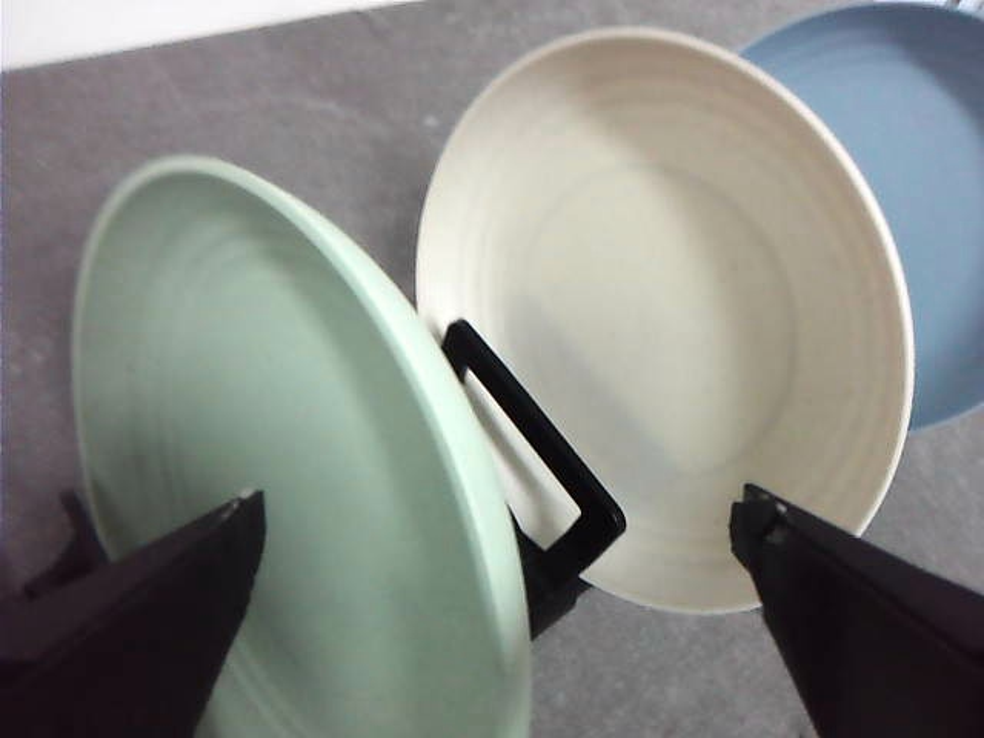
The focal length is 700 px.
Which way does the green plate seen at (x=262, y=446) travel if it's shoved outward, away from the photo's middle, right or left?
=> left
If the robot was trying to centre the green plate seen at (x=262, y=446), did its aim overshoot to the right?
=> yes
